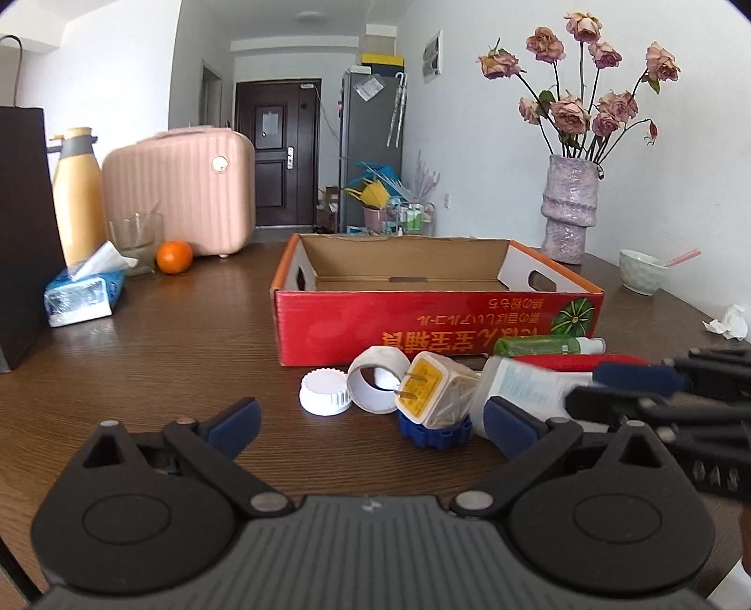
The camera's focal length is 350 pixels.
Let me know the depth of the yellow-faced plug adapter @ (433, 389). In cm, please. 20.7 centimetres.
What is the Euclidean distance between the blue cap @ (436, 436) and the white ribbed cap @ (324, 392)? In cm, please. 8.6 centimetres.
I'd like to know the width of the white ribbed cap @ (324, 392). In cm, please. 3.6 centimetres.
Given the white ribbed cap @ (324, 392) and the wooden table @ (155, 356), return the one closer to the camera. The white ribbed cap.
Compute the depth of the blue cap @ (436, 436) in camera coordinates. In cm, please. 20.9 centimetres.
